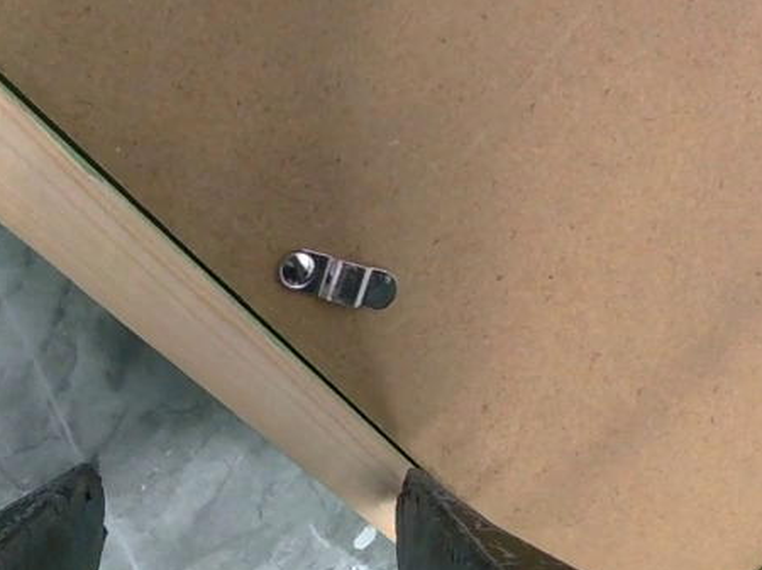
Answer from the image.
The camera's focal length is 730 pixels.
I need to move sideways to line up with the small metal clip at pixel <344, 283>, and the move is 18 mm to the right.
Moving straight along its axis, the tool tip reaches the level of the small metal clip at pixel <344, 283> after 17 mm.
